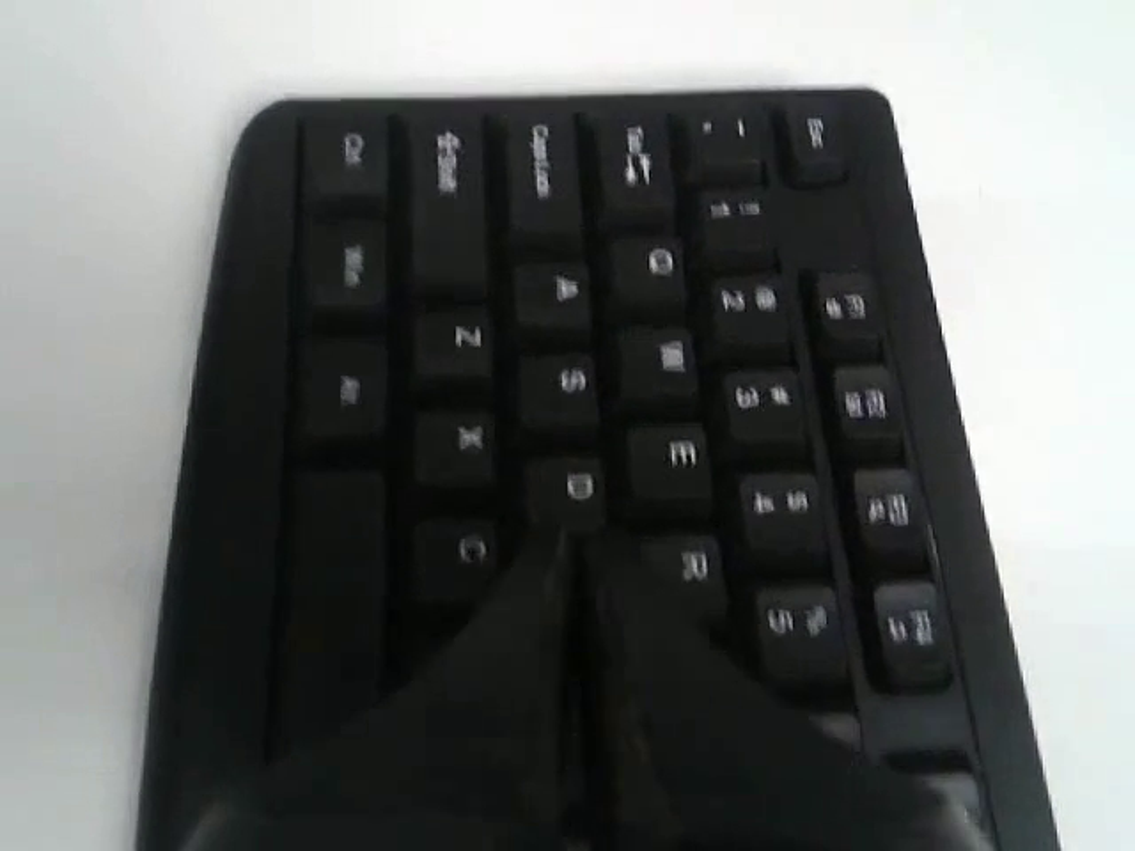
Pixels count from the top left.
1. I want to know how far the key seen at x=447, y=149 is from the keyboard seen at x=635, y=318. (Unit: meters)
approx. 0.051 m
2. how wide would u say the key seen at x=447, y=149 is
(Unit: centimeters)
approx. 1.4 cm
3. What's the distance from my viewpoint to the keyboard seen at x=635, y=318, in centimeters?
approx. 16.6 cm
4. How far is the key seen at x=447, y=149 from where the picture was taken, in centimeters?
approx. 17.4 cm
